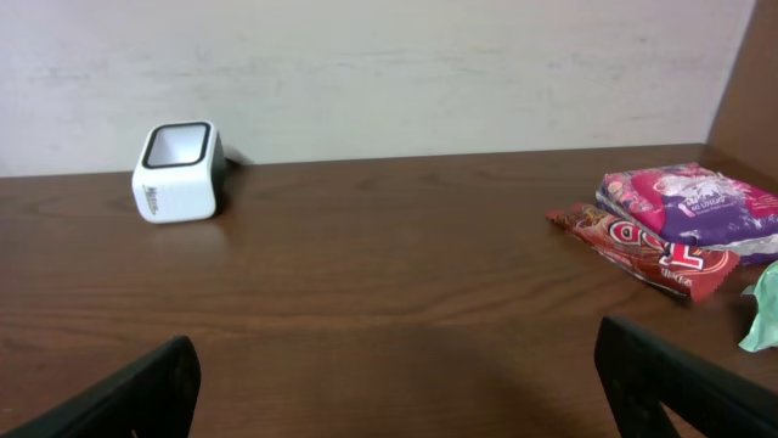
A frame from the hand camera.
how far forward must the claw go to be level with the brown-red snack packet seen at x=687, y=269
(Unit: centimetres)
19

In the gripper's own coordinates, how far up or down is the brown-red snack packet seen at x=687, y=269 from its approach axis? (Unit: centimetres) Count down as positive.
9

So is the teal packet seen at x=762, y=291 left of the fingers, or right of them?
right

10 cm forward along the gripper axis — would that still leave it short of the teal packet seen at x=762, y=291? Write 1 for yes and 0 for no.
1

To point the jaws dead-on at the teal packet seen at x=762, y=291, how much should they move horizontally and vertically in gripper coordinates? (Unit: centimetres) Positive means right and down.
[28, 10]

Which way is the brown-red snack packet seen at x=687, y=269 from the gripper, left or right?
right

